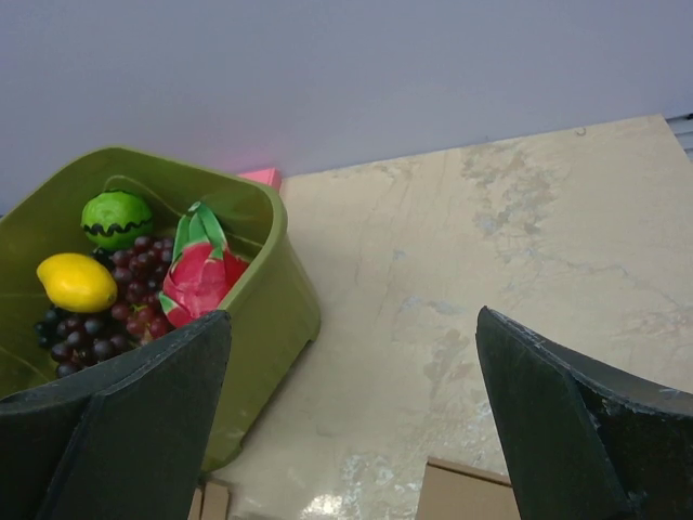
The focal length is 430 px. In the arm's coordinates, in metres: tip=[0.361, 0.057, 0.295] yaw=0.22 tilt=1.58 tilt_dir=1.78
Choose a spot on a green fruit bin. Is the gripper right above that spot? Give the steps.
Green fruit bin: at (271, 303)
Where the gripper would land: (440, 477)
Offset right in the picture ≈ -0.118 m
Offset up in the picture ≈ 0.131 m
Picture right, in the arm's axes = (cos(yaw), sin(yaw)) = (cos(0.22), sin(0.22)) = (0.976, 0.218)
Picture up, in the arm's axes = (-sin(yaw), cos(yaw)) = (-0.218, 0.976)
Move = offset right × picture right + offset up × picture up = -0.118 × (0.976, 0.218) + 0.131 × (-0.218, 0.976) = (-0.144, 0.102) m
New position = tip + move = (0.361, 0.057) + (-0.144, 0.102) = (0.217, 0.159) m
Length of the move = √((-0.144)² + 0.102²) = 0.176 m
Lined up (within 0.02 m)? 0.176 ≥ 0.02, so no
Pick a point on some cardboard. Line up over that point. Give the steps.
Cardboard: at (458, 492)
Where the gripper would land: (440, 477)
Offset right in the picture ≈ 0.012 m
Offset up in the picture ≈ -0.011 m
Picture right, in the arm's axes = (cos(yaw), sin(yaw)) = (cos(0.22), sin(0.22)) = (0.976, 0.218)
Picture up, in the arm's axes = (-sin(yaw), cos(yaw)) = (-0.218, 0.976)
Move = offset right × picture right + offset up × picture up = 0.012 × (0.976, 0.218) + (-0.011) × (-0.218, 0.976) = (0.014, -0.008) m
New position = tip + move = (0.361, 0.057) + (0.014, -0.008) = (0.375, 0.049) m
Length of the move = √(0.014² + (-0.008)²) = 0.016 m
Already lined up (within 0.02 m)? 0.016 < 0.02, so yes
